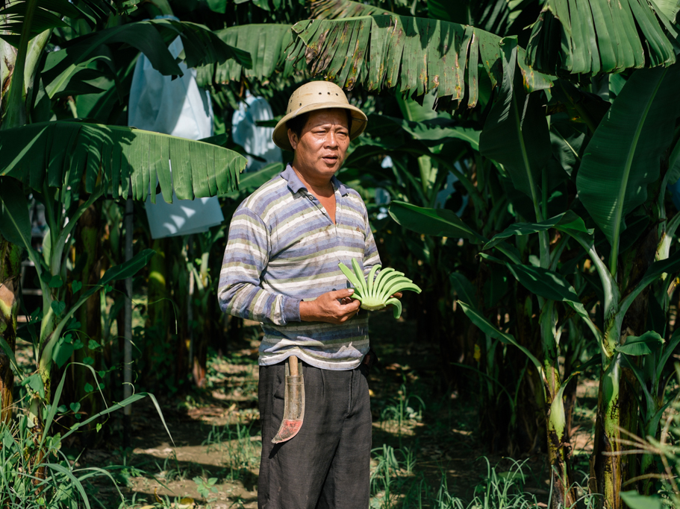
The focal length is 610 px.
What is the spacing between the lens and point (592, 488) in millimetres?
2832

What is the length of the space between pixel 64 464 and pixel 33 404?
550 mm

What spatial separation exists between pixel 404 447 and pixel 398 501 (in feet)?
2.42

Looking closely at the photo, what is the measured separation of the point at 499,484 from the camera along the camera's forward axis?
3531mm

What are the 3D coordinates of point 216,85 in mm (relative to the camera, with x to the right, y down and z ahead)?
(-1028, -1406, 5068)

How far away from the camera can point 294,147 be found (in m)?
2.21

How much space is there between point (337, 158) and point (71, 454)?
2.92m

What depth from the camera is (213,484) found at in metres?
3.40

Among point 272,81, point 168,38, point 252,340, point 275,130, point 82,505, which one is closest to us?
point 275,130

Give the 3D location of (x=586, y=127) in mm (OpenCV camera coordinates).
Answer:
(1254, -650, 3114)

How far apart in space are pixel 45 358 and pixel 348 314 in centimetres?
182

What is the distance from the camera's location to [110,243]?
207 inches

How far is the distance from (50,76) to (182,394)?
3256 millimetres

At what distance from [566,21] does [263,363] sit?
159 centimetres

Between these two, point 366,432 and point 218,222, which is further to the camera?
point 218,222

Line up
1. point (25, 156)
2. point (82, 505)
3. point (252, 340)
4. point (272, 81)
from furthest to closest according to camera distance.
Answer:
1. point (252, 340)
2. point (272, 81)
3. point (82, 505)
4. point (25, 156)

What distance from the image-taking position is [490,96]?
302cm

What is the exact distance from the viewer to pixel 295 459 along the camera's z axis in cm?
203

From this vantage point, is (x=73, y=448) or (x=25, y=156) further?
(x=73, y=448)

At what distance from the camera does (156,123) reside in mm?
3693

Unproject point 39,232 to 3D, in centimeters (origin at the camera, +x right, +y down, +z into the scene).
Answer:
(-593, -44, 1203)

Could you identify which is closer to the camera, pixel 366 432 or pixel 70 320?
pixel 366 432

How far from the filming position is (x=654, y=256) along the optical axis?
278cm
